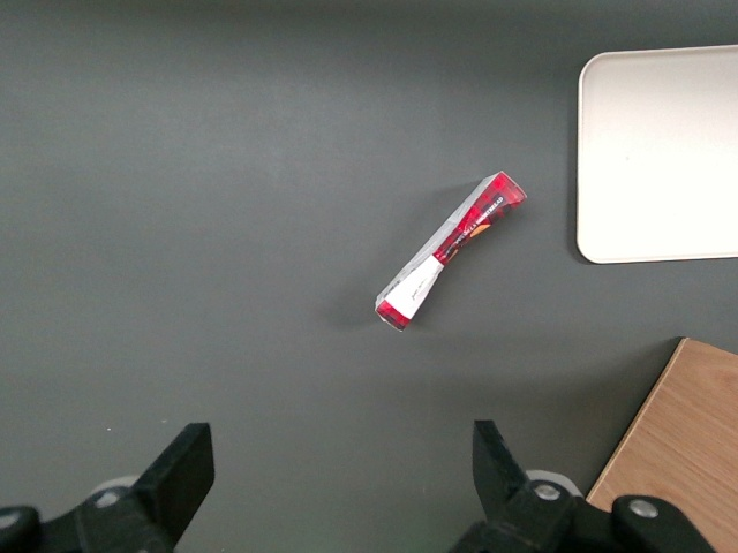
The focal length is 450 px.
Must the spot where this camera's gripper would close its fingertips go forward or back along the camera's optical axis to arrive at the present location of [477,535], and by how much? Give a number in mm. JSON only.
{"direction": "back", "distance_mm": 80}

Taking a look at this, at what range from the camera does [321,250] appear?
605mm

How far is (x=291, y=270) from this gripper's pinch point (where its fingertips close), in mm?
461

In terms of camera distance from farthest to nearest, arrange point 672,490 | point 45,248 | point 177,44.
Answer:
point 45,248, point 177,44, point 672,490

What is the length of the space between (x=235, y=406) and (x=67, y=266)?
30.1 cm

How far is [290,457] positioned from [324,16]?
60.1 cm

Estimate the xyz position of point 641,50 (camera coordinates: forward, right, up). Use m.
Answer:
(0.563, 0.341, 0.295)

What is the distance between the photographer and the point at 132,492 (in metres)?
0.107

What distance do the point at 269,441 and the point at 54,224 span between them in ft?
1.381

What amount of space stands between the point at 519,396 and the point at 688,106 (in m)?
0.440

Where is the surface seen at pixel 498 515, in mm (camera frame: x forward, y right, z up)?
(103, 29, -54)

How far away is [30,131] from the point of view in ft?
1.921

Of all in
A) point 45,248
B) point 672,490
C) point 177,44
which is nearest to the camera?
point 672,490

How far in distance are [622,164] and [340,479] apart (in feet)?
1.917

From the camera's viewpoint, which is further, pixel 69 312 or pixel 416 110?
pixel 69 312

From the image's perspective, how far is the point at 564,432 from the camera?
2.091ft

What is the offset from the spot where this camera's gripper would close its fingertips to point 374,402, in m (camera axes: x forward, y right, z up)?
(0.471, 0.015, -0.118)

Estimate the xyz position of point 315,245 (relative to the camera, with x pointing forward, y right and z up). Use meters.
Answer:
(0.604, -0.077, 0.049)

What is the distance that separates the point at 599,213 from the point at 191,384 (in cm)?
60.7

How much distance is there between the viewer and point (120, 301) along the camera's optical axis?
61.7cm

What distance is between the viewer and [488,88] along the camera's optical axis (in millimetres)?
572

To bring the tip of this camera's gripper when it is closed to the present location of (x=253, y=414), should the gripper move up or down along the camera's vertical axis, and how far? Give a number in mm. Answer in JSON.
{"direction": "down", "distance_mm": 136}

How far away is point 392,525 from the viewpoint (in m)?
0.662

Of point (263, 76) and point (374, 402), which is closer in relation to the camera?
point (263, 76)

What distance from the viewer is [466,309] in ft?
2.013

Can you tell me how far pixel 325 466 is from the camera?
64.9cm

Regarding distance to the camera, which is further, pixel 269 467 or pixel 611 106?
pixel 269 467
